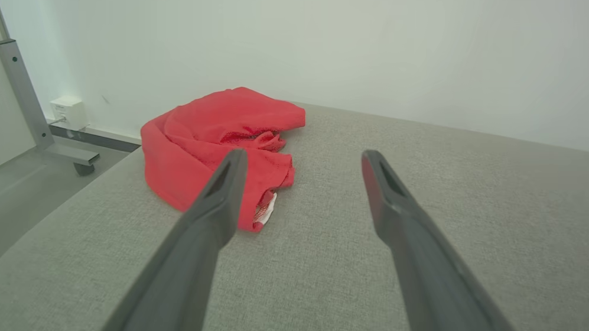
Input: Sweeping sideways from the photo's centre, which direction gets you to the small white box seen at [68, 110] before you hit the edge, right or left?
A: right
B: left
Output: B
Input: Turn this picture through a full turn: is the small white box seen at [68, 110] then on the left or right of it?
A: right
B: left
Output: B
